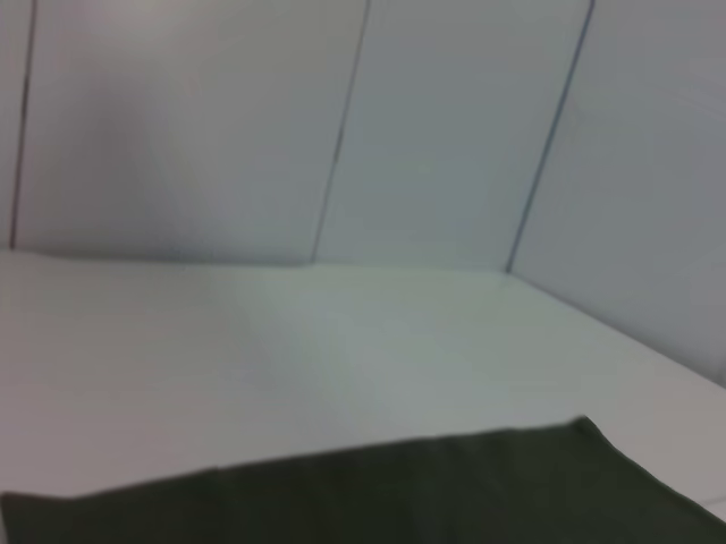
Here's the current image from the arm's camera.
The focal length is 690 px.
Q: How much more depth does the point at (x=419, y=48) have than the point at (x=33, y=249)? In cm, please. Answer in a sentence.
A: It's 15.2 cm farther away.
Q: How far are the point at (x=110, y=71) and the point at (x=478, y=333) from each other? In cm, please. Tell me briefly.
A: Roughly 54.1 cm in a straight line.
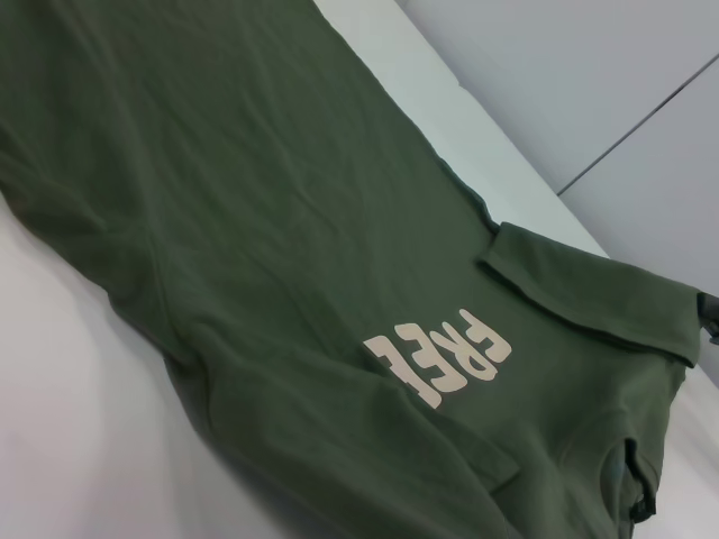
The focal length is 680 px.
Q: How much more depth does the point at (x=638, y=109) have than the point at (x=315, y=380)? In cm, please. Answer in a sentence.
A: It's 60.6 cm farther away.
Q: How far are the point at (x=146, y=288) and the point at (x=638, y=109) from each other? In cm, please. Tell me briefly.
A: Roughly 82.1 cm in a straight line.
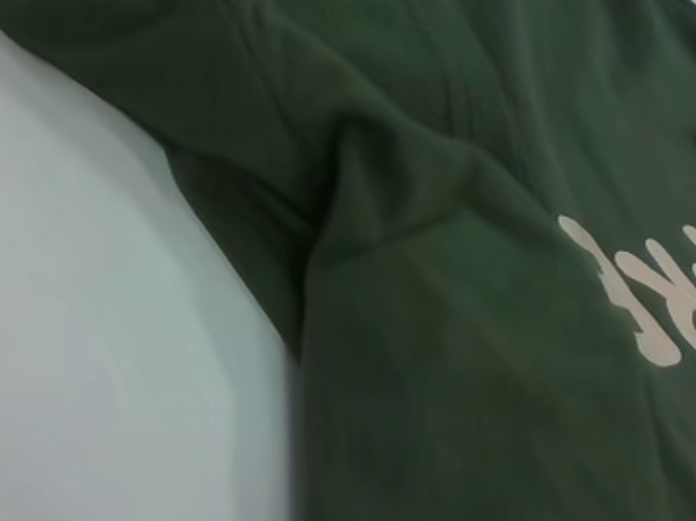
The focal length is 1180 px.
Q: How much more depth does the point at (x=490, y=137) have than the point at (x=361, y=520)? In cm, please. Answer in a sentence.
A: It's 10.4 cm farther away.
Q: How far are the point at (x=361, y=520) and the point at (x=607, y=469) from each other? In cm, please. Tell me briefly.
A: Roughly 5.7 cm in a straight line.
